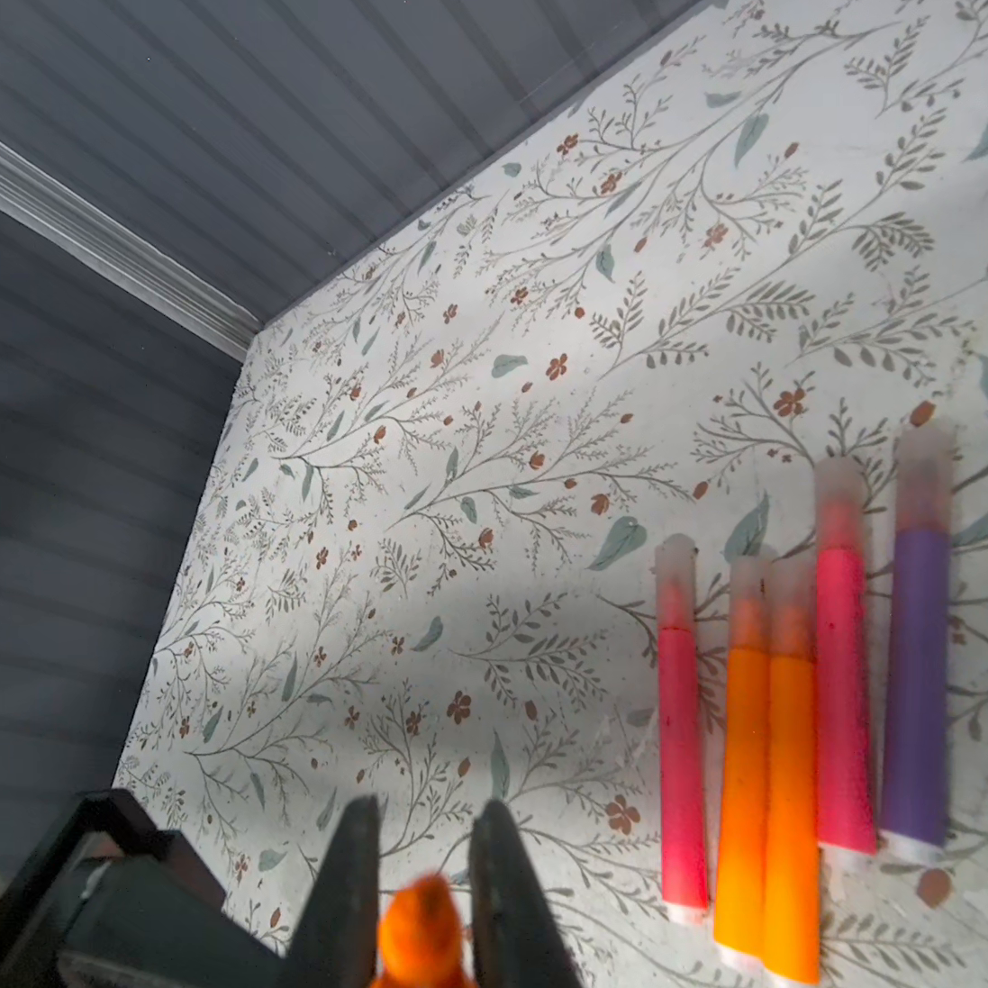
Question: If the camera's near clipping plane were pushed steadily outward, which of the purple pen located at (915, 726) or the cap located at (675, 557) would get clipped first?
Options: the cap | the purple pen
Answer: the purple pen

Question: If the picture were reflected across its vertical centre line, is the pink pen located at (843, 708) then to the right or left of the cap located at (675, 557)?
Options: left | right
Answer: left

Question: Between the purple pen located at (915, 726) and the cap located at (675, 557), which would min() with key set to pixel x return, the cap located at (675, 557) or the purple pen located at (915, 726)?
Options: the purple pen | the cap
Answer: the cap

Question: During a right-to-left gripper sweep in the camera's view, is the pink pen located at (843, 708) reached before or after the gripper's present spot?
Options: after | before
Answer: before

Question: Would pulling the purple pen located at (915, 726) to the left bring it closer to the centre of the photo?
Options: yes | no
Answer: yes

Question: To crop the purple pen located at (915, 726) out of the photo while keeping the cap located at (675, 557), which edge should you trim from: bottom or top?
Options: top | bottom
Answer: bottom

